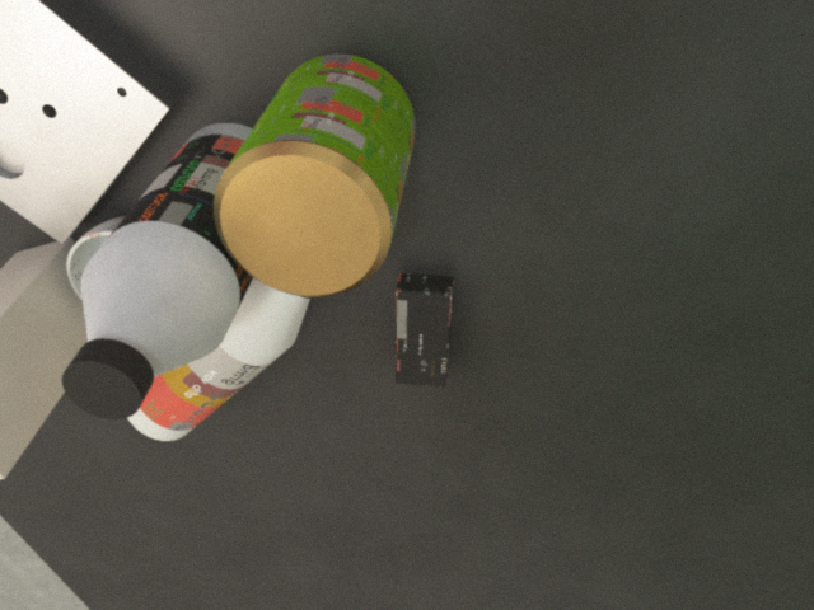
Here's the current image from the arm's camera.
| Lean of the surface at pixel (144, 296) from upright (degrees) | 29° |
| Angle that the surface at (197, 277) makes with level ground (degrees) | 61° |
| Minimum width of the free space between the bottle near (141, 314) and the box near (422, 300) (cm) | 7.6 centimetres |
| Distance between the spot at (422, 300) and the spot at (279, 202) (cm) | 15.3 centimetres |
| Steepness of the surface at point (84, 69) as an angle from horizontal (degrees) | 0° |
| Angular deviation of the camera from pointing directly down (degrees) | 37° |
